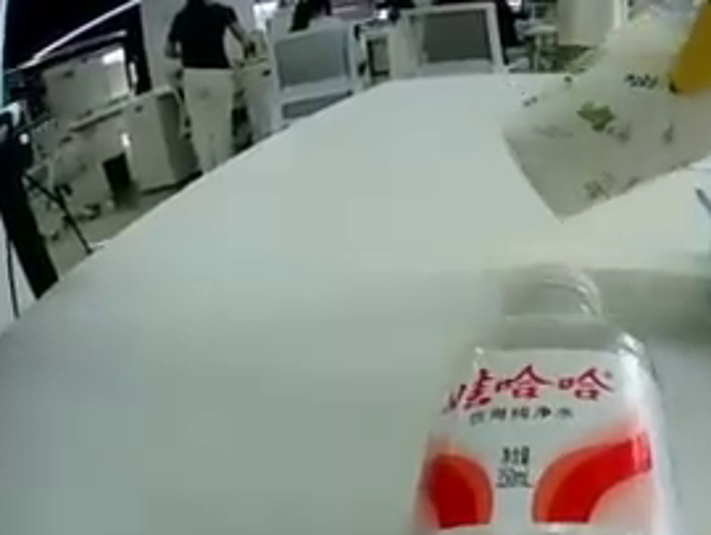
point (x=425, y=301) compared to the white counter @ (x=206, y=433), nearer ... the white counter @ (x=206, y=433)
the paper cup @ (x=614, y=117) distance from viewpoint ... 182 mm
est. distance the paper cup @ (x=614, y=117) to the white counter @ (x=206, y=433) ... 192 mm
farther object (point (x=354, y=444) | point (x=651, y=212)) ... point (x=651, y=212)
